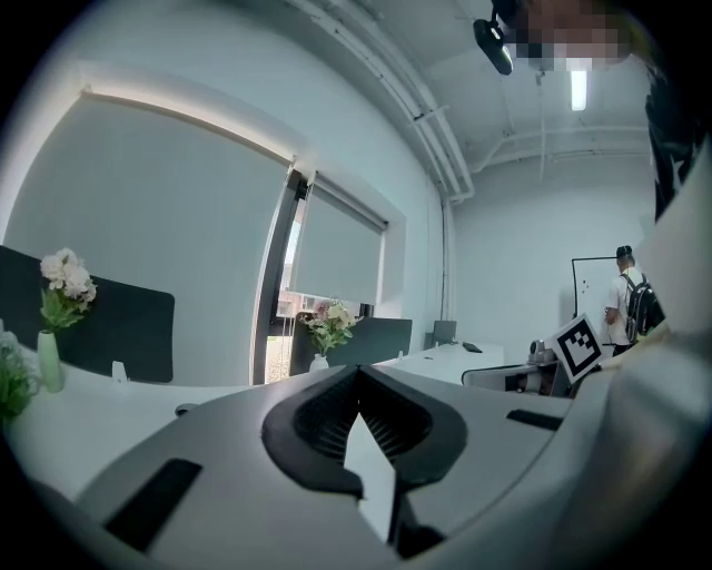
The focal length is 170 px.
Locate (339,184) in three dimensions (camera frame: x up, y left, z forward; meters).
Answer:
(0.593, 0.087, 0.901)

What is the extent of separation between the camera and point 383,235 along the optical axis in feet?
4.17

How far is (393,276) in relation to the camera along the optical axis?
1.16 meters

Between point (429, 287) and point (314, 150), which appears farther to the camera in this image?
point (429, 287)

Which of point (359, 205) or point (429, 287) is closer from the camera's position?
point (359, 205)

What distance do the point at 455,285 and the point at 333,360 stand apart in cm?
191.2

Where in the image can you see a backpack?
[642,306]

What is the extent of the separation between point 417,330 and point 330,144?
138.6 cm

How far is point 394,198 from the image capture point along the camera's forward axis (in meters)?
1.09

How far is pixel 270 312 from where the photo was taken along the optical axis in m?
0.72

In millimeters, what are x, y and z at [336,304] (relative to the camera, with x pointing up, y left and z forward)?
(-61, 56, 513)

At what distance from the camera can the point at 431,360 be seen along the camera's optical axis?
948 millimetres

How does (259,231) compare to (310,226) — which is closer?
(259,231)

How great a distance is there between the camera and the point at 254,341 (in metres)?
0.65

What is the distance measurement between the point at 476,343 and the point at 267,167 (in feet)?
7.71

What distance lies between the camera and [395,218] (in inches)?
47.41

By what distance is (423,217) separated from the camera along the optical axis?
1.46 m

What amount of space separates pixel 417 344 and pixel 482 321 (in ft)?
3.42
